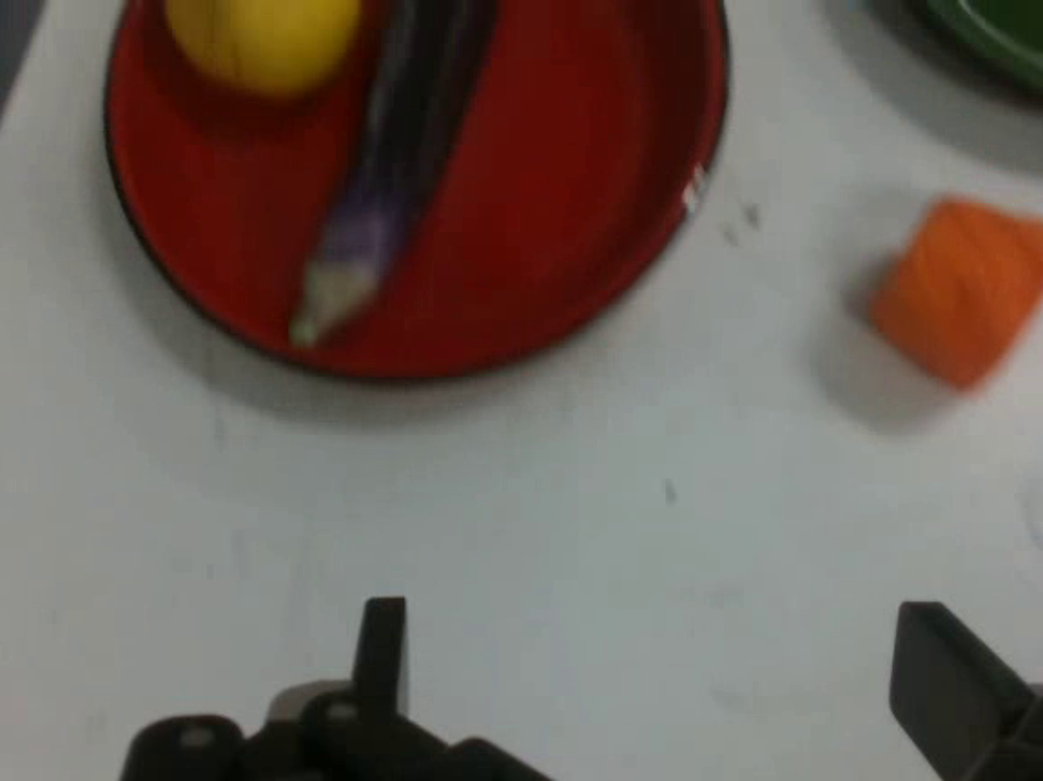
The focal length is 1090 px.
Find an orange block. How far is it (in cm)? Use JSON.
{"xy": [960, 290], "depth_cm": 36.3}
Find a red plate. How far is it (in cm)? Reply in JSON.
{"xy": [572, 236], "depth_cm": 43.5}
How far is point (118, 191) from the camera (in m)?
0.431
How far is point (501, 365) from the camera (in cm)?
40.7
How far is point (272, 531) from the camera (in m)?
0.431
